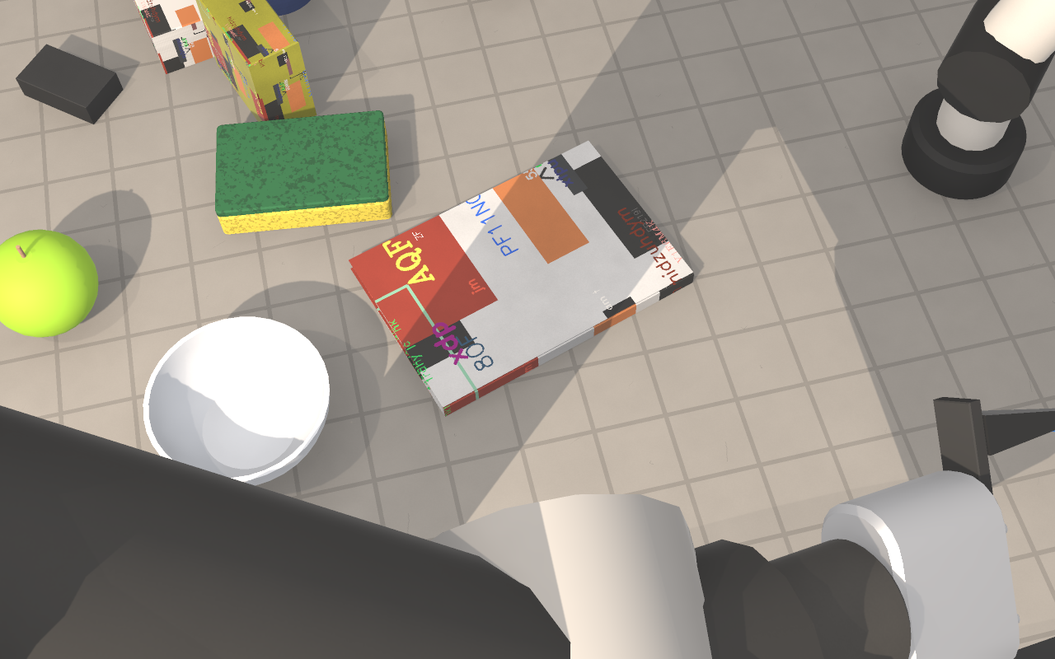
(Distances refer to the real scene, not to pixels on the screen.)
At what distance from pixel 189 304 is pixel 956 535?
51.3 centimetres

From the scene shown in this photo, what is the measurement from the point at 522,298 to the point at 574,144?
131 mm

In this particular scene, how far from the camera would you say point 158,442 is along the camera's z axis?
724mm

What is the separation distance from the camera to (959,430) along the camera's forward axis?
484 mm

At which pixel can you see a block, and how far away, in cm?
(69,84), 88.0 cm

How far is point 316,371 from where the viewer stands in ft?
2.474

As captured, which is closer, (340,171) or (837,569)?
(837,569)

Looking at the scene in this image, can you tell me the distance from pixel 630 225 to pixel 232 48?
0.275 metres

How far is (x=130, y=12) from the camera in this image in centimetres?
93.6

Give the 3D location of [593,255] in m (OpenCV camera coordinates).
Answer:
(0.041, -0.046, 0.813)

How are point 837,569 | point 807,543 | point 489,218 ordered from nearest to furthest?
1. point 837,569
2. point 807,543
3. point 489,218

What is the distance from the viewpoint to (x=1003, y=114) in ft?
2.512

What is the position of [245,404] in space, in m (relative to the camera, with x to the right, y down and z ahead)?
(-0.167, 0.044, 0.774)

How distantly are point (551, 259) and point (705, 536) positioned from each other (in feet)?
0.648

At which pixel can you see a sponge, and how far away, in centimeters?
[302, 172], 83.0 centimeters

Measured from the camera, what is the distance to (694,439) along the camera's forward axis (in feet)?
2.497

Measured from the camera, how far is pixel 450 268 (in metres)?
0.811

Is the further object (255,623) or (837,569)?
(837,569)

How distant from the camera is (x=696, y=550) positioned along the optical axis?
0.440 metres
